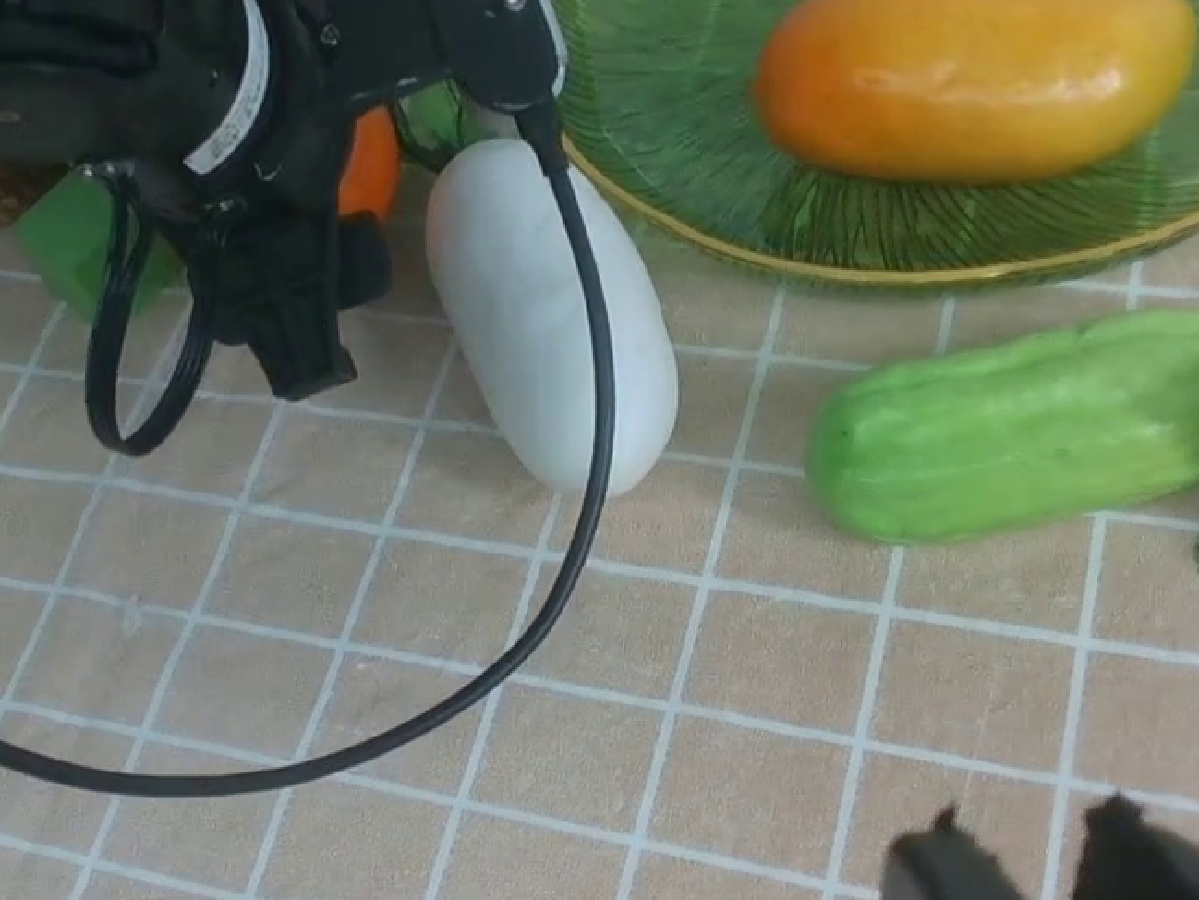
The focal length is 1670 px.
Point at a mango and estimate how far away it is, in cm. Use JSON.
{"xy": [956, 71], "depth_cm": 46.1}
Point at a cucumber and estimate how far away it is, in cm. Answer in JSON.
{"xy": [1070, 422], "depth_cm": 41.7}
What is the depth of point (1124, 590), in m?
0.433
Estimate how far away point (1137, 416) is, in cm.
41.6
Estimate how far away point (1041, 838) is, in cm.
40.4
